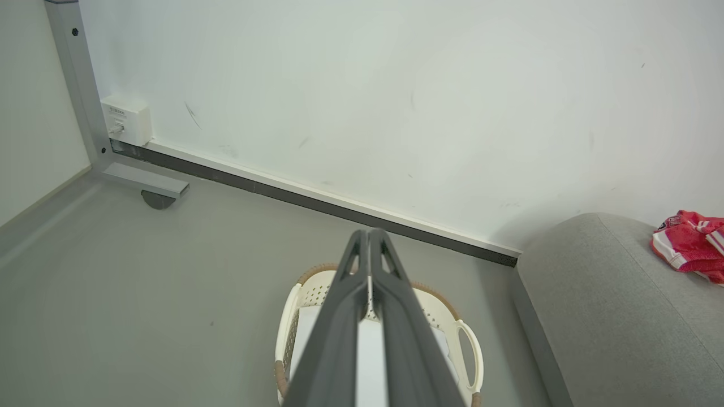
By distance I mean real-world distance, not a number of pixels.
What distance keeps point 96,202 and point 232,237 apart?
0.307m

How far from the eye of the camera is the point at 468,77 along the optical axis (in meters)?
0.564

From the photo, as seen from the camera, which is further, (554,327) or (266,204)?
(266,204)

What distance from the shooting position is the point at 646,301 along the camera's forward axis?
1.440ft

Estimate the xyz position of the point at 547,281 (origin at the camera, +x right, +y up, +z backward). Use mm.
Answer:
(422, -150, -620)

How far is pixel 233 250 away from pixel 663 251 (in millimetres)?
848

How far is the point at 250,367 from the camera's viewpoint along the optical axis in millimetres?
464

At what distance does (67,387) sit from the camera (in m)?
0.365

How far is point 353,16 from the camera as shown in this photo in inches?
20.05

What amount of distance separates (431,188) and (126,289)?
2.284ft

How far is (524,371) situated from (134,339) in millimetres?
791

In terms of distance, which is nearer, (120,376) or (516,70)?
(120,376)

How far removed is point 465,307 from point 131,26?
0.988m

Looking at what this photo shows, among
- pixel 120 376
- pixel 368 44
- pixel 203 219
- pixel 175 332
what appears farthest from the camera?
pixel 203 219

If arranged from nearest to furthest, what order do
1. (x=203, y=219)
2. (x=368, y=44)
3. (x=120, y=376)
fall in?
(x=120, y=376)
(x=368, y=44)
(x=203, y=219)

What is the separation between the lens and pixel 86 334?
419mm

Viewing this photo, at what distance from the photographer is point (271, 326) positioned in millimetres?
526

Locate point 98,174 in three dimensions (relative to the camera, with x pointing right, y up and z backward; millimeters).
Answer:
(-568, 90, -571)

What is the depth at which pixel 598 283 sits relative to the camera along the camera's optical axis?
511 mm

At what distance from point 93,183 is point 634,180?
4.309 feet

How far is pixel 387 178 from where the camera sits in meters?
0.731

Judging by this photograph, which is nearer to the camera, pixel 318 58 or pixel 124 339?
pixel 124 339

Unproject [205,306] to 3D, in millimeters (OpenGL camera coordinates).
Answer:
(-295, -170, -512)
